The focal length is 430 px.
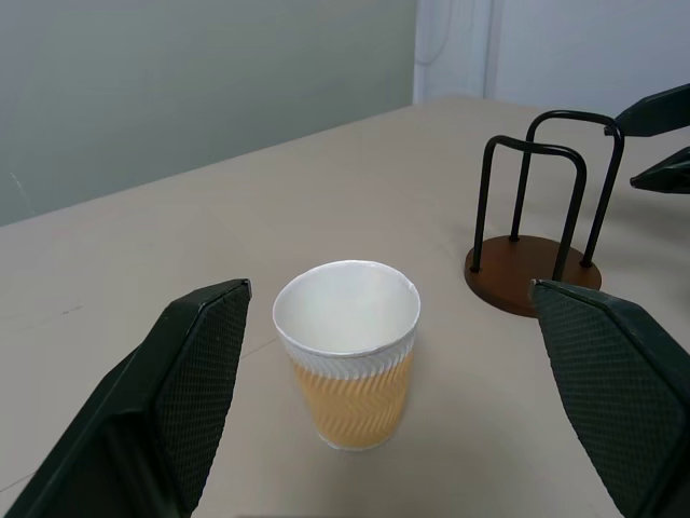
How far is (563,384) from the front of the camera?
0.290 ft

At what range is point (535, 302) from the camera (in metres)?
0.104

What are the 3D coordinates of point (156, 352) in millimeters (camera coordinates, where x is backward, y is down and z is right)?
(-66, 15, -30)

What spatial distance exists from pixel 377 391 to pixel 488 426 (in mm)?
83

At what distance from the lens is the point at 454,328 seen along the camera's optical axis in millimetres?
305

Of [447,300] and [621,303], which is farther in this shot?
[447,300]

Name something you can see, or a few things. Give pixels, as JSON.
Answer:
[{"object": "holder", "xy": [534, 275]}]

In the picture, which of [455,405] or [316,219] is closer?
[455,405]

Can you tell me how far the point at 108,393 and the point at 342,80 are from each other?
964 millimetres

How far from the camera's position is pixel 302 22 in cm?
83.3

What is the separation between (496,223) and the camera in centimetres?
41.7

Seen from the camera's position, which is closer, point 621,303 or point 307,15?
point 621,303

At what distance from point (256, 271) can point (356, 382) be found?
21.8 centimetres

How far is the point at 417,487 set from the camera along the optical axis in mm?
213

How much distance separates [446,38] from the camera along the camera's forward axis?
0.989 metres

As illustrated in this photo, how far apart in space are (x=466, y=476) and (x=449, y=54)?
1.004m

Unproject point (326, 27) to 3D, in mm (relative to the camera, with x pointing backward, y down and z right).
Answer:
(-863, -478, -41)

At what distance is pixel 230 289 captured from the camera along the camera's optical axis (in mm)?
92
